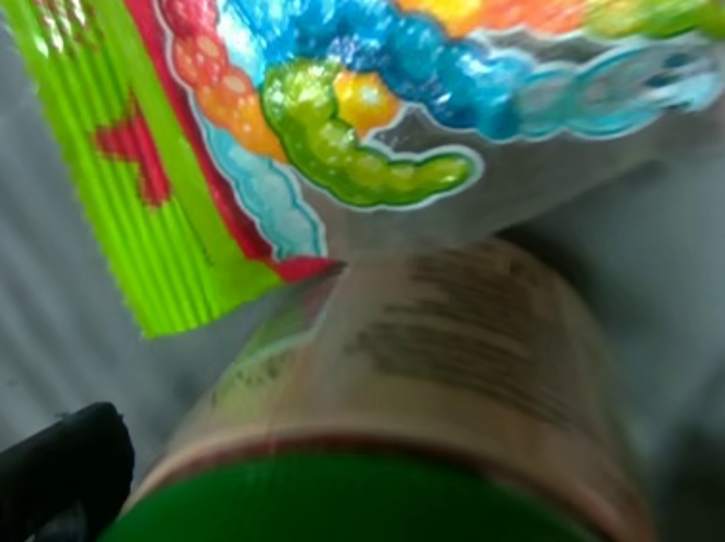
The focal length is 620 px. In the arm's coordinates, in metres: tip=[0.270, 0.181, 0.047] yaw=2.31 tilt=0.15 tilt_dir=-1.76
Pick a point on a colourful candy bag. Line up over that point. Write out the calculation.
Colourful candy bag: at (365, 54)
Where the gripper would land: (457, 346)
Gap right in the image ≈ -0.008 m
Gap up in the image ≈ 0.058 m
Image right, in the arm's axes = (cos(yaw), sin(yaw)) = (cos(2.31), sin(2.31)) = (-0.674, 0.739)
Image up, in the arm's axes = (-sin(yaw), cos(yaw)) = (-0.739, -0.674)
Move = gap right * image right + gap up * image up = -0.008 * (-0.674, 0.739) + 0.058 * (-0.739, -0.674) = (-0.037, -0.045) m
Goal = tip + move = (0.270, 0.181) + (-0.037, -0.045) = (0.233, 0.136) m
Length of the move = sqrt((-0.037)^2 + (-0.045)^2) = 0.058 m
Already lined up (within 0.02 m)? 0.058 >= 0.02, so no
